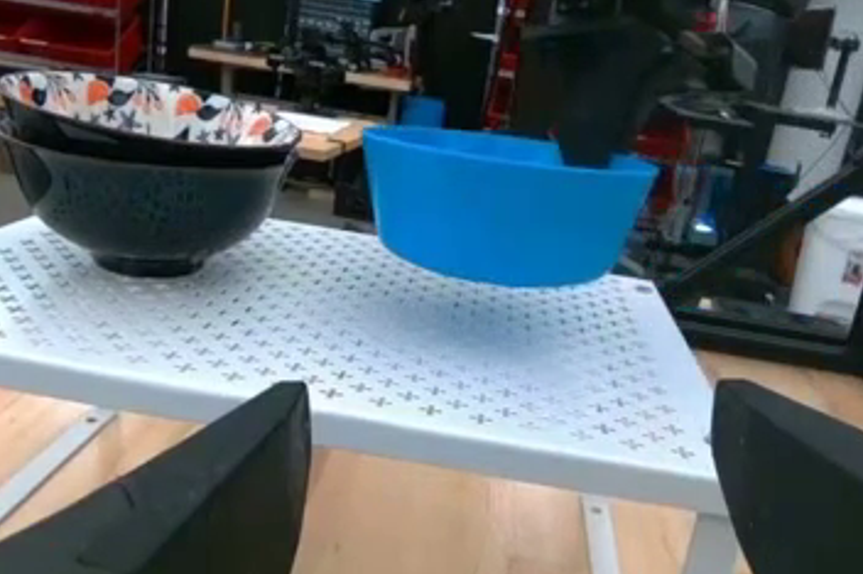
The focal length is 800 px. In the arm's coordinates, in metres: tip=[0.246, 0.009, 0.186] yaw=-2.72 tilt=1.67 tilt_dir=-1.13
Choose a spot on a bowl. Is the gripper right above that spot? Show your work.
Bowl: at (501, 204)
Where the gripper would land: below the picture
Error right in the picture ≈ 0.007 m
Error up in the picture ≈ 0.178 m
Picture right, in the arm's axes = (cos(yaw), sin(yaw)) = (cos(-2.72), sin(-2.72)) = (-0.912, -0.409)
Picture up, in the arm's axes = (-sin(yaw), cos(yaw)) = (0.409, -0.912)
Move = error right × picture right + error up × picture up = 0.007 × (-0.912, -0.409) + 0.178 × (0.409, -0.912) = (0.066, -0.165) m
New position = tip + move = (0.246, 0.009) + (0.066, -0.165) = (0.312, -0.156) m
Length of the move = √(0.066² + (-0.165)²) = 0.178 m
Lined up (within 0.02 m)? 0.178 ≥ 0.02, so no
